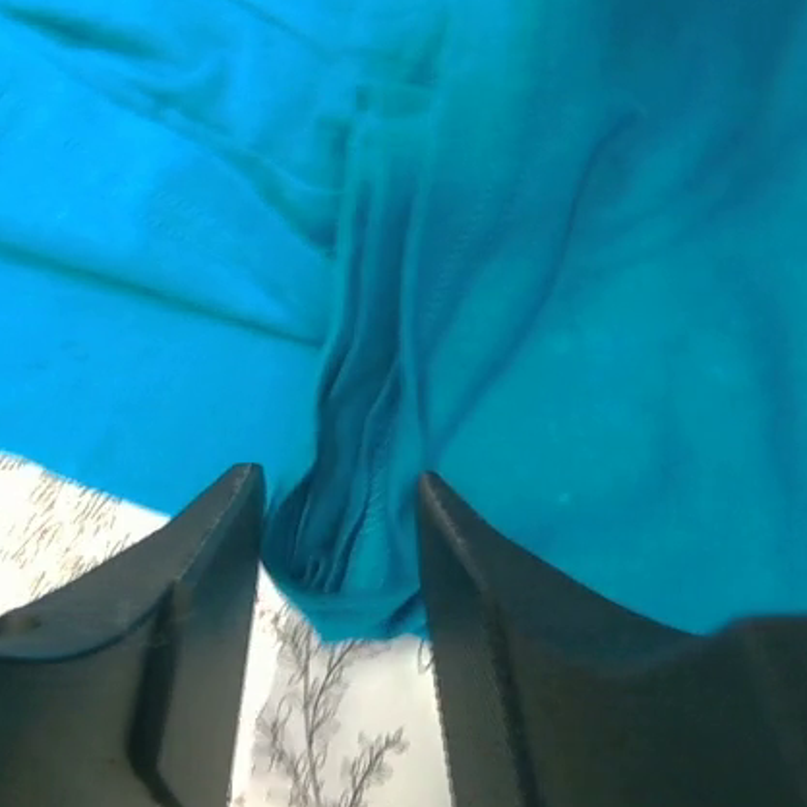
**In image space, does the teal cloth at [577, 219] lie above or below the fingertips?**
Above

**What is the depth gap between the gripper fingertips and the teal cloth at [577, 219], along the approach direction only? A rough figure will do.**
52 mm

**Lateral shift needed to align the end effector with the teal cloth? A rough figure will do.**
Right 52 mm

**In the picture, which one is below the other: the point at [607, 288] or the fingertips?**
The fingertips

